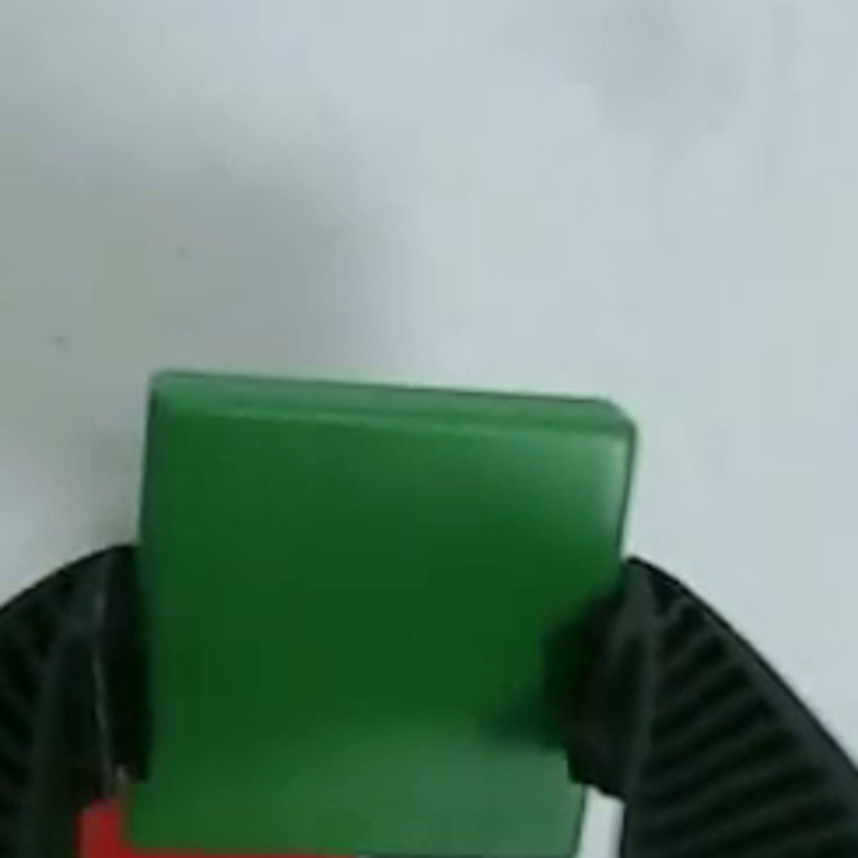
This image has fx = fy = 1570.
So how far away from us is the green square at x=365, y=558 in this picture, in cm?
12.0 centimeters
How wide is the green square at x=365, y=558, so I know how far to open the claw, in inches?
1.2 inches
